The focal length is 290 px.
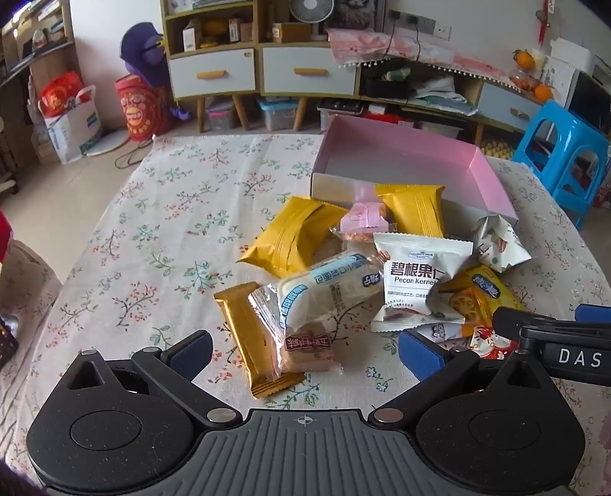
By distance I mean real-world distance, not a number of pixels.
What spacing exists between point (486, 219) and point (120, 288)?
399 millimetres

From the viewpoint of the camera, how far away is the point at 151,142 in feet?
3.737

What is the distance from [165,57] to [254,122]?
529 mm

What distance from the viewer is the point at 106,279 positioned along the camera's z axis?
26.1 cm

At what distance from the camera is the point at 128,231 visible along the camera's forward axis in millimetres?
310

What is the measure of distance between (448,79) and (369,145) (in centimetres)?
86.8

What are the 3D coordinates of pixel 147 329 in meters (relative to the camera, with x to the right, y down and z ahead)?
(-0.146, 0.060, 0.228)

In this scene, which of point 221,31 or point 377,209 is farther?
point 221,31

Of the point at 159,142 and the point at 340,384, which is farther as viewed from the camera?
the point at 159,142

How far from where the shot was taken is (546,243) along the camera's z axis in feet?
1.121

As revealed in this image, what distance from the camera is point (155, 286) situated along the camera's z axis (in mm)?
261

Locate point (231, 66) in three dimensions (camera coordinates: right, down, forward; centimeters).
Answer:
(-29.2, -76.4, 88.7)

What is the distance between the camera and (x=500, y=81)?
0.862 m

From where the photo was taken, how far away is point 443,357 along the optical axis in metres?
0.092

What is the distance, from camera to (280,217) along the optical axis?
0.277 m

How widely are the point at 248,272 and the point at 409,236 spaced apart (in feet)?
0.511

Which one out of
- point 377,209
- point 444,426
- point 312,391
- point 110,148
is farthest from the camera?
point 110,148

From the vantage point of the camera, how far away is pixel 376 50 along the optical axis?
33.84 inches

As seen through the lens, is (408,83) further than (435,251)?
Yes

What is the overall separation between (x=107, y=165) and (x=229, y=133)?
2.010 feet

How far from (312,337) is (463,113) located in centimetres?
120.0

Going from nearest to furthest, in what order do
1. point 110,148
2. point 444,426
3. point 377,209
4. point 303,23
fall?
point 444,426, point 377,209, point 303,23, point 110,148

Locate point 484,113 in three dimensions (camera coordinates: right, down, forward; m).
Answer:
(0.794, -0.670, 0.962)
